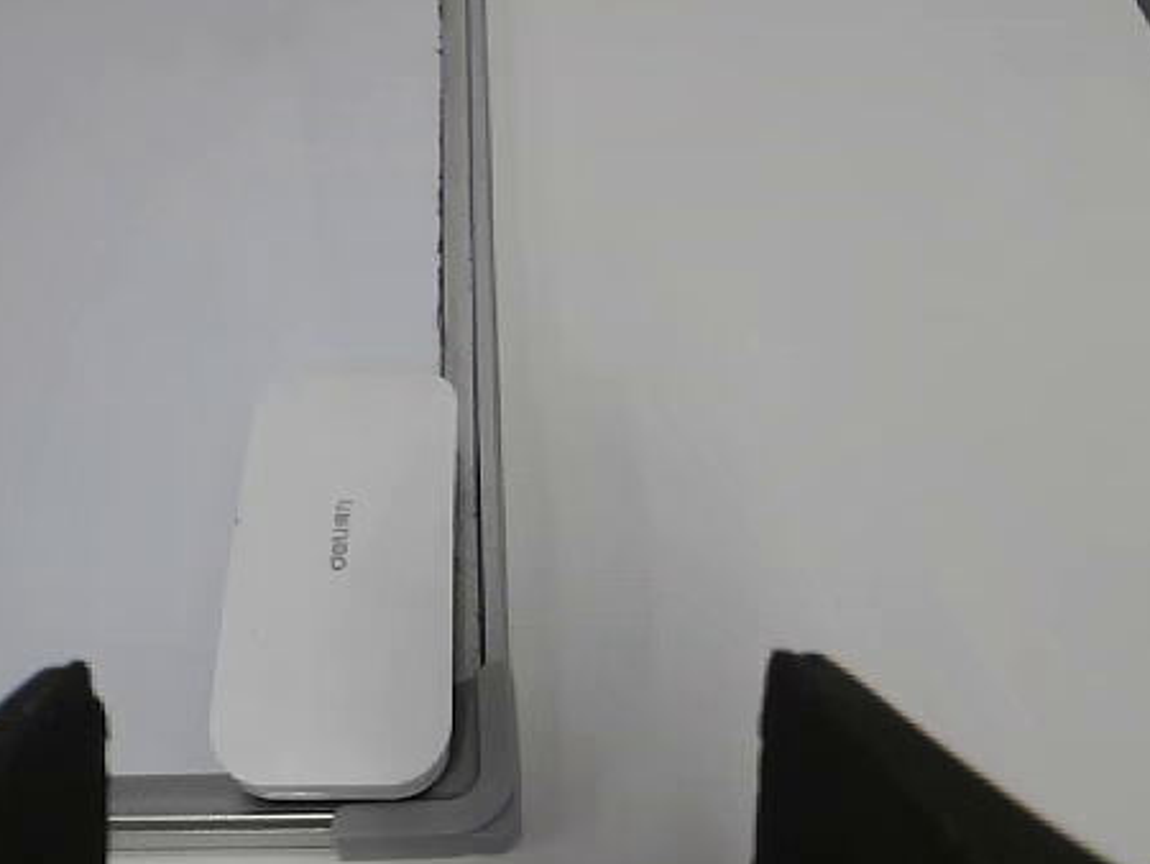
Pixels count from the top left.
Question: The white eraser width?
Answer: 6.4 cm.

Question: So how far away from us is the white eraser in this picture?
Answer: 33.3 cm.

